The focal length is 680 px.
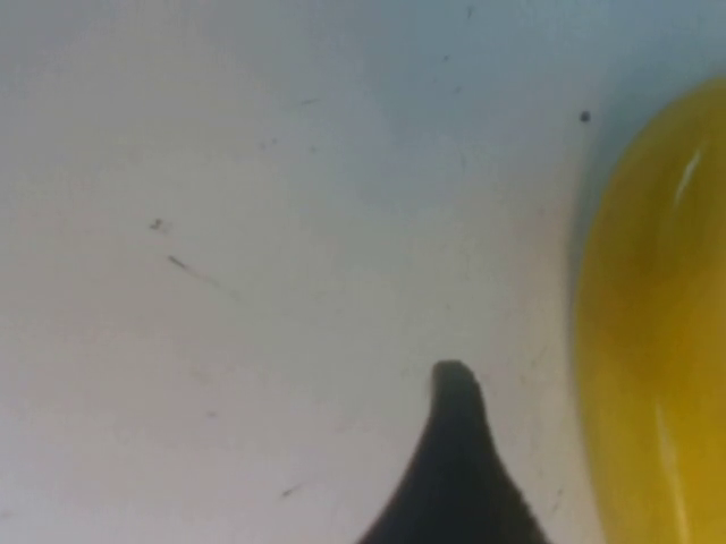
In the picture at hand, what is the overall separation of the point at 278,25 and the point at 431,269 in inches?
3.24

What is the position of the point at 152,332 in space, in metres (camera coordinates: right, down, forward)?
(-0.055, 0.014, 0.186)

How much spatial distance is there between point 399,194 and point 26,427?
0.393 ft

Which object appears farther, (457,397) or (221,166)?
(221,166)

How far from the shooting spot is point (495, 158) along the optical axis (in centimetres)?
19.8

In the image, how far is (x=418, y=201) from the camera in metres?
0.20

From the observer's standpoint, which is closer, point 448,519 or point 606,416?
point 448,519

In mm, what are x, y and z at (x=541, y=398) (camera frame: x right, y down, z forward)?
(54, 34, 197)

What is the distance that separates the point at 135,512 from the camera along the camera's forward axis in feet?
0.61

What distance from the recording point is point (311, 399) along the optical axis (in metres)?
0.19

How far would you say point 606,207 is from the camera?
20.3cm

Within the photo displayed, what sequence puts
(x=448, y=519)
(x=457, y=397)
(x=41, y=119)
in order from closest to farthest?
(x=448, y=519)
(x=457, y=397)
(x=41, y=119)

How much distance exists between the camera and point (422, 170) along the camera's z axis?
0.651ft

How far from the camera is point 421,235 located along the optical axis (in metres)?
0.19

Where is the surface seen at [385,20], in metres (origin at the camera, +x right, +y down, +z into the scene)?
(0.009, -0.075, 0.200)

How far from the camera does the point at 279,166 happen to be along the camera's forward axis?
7.61 inches

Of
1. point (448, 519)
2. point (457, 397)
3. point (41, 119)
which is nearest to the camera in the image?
point (448, 519)

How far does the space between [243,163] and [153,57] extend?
0.125 feet

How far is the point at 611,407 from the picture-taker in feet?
0.64

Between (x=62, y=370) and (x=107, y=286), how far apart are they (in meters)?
0.03

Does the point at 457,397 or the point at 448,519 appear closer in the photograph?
the point at 448,519

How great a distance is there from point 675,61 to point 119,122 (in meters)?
0.16

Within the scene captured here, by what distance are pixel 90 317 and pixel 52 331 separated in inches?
0.40
